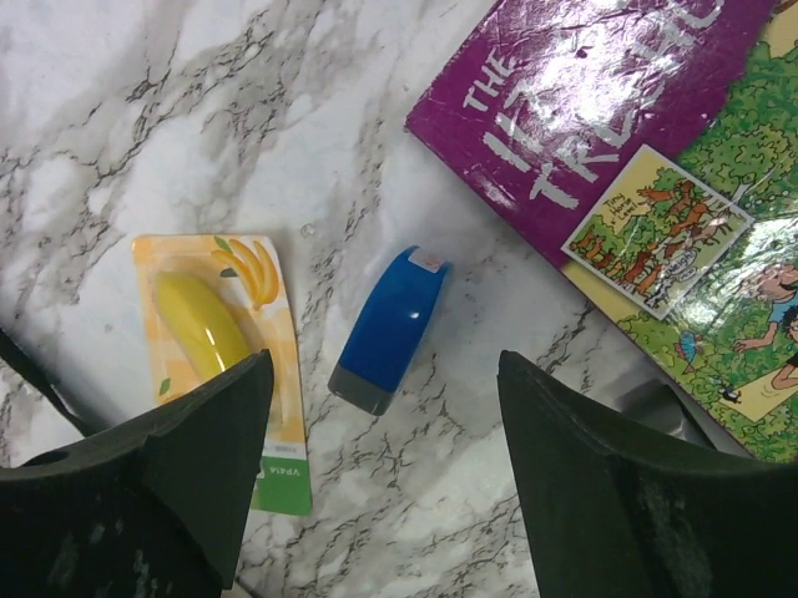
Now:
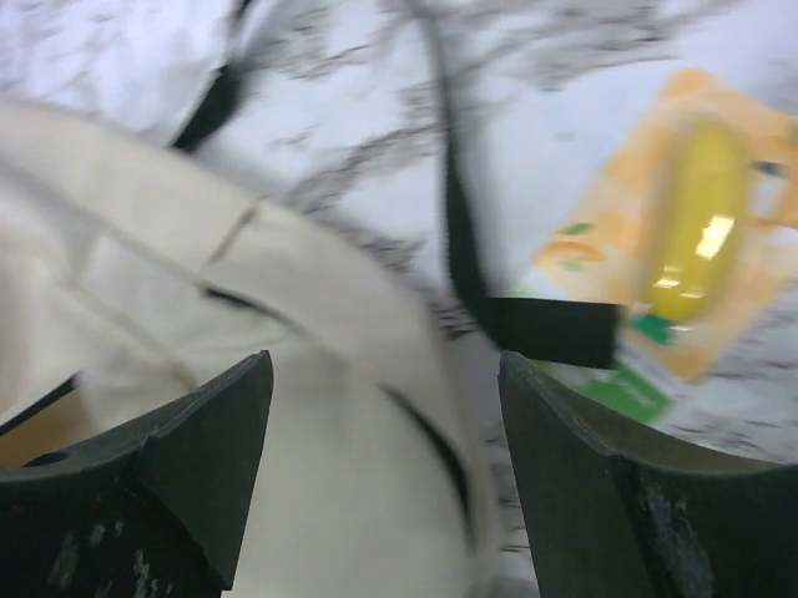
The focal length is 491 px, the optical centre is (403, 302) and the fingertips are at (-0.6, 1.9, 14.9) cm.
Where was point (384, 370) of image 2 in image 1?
out of view
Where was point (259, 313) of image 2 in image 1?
out of view
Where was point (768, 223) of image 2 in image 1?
[257, 307]
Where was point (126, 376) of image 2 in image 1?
out of view
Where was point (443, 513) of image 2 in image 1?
out of view
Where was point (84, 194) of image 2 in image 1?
out of view
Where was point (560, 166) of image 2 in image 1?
[122, 350]
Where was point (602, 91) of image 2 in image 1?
[104, 283]
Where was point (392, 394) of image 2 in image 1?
out of view
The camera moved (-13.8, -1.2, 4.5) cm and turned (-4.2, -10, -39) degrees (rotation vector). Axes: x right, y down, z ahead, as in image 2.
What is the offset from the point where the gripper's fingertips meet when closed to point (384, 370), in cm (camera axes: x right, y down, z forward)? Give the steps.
In image 1: out of view, so can't triangulate
Estimated depth: about 20.0 cm
Right of the camera = (x - centre x) * depth / focal length = (384 - 403) * 20.0 / 491 = -0.8 cm
Down from the camera = (y - centre y) * depth / focal length = (370 - 302) * 20.0 / 491 = 2.8 cm
From the fingertips = (right, down, depth) - fingertips = (-0.8, 2.8, 20.0) - (-0.6, 1.9, 14.9) = (-0.2, 0.9, 5.1) cm
If I closed now, would that point be between the fingertips? no
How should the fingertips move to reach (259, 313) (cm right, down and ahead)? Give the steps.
In image 1: out of view, so can't triangulate
Estimated depth: about 20.7 cm
Right of the camera = (x - centre x) * depth / focal length = (259 - 403) * 20.7 / 491 = -6.1 cm
Down from the camera = (y - centre y) * depth / focal length = (313 - 302) * 20.7 / 491 = 0.5 cm
From the fingertips = (right, down, depth) - fingertips = (-6.1, 0.5, 20.7) - (-0.6, 1.9, 14.9) = (-5.5, -1.4, 5.8) cm
If I closed now, would that point be between the fingertips? no
